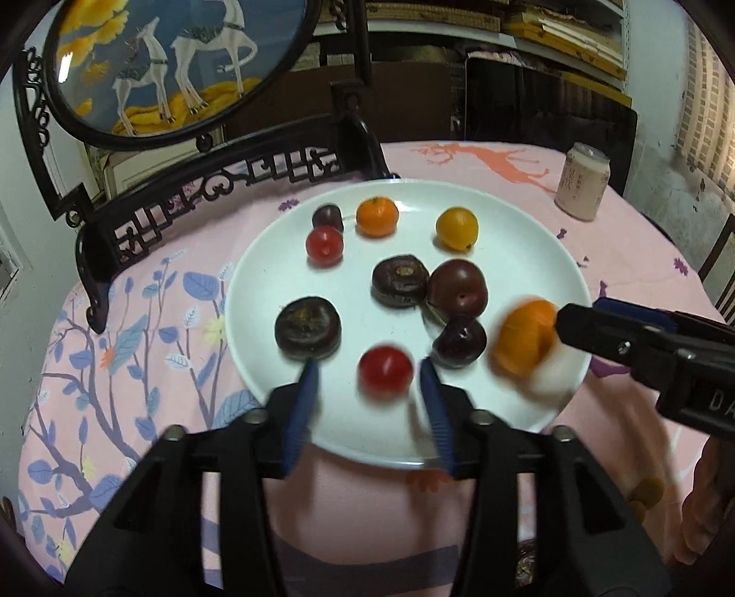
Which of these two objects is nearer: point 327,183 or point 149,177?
point 149,177

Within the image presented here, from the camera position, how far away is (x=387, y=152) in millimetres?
409

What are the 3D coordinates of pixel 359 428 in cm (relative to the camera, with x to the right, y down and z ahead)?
(-0.4, 6.9, 13.0)

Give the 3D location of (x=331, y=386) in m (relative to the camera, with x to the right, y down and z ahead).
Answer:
(-0.020, 0.055, 0.155)

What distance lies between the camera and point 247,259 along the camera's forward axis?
7.79 inches

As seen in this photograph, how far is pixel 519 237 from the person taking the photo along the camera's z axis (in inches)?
8.68

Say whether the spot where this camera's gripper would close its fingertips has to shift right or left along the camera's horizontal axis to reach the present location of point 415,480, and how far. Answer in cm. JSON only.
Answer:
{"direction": "right", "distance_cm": 2.5}

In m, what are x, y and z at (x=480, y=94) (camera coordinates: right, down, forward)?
(1.083, -1.883, 2.063)

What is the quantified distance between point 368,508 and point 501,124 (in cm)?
255.0

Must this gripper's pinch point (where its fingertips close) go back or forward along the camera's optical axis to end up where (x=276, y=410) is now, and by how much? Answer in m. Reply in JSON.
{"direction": "back", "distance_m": 0.047}

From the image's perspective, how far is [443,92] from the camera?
2.610 feet

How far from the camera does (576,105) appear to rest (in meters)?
1.138

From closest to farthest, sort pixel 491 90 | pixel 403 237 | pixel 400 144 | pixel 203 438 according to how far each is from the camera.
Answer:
pixel 203 438 < pixel 403 237 < pixel 400 144 < pixel 491 90

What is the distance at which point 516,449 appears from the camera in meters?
0.060

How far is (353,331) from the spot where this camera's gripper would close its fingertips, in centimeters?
5.4

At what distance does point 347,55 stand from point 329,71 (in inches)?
4.12

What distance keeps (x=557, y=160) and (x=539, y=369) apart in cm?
49.0

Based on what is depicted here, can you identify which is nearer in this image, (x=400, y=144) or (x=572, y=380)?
(x=572, y=380)

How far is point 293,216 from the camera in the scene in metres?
0.239

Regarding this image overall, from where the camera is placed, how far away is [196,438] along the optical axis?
68mm

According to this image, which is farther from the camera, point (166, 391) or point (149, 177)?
point (149, 177)

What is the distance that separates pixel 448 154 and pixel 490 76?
8.188 feet

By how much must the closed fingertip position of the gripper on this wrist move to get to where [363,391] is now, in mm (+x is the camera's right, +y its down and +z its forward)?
(-2, 22, 22)

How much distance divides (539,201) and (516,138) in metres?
2.110

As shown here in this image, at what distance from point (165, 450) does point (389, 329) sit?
0.147m

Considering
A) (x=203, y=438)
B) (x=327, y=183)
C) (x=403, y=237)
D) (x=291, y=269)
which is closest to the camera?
(x=203, y=438)

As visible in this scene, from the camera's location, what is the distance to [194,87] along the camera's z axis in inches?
7.15
